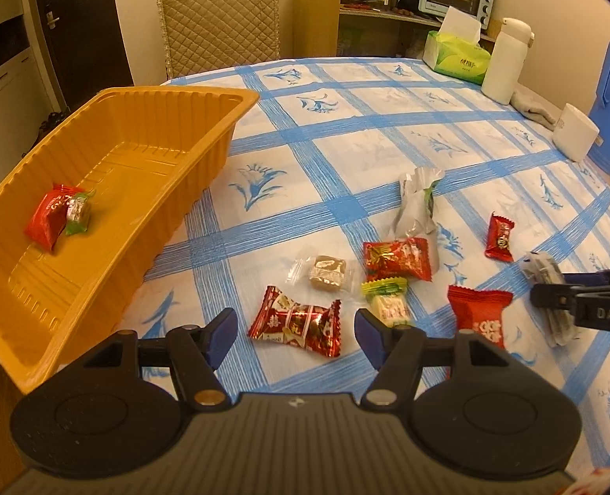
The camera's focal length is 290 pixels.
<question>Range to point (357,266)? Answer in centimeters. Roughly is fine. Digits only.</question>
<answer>20</answer>
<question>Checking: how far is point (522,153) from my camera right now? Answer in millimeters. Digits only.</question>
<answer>327</answer>
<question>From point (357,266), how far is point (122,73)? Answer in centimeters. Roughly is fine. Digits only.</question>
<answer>299</answer>
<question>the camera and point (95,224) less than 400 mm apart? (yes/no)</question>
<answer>Yes</answer>
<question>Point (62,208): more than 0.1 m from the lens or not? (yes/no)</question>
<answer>Yes</answer>
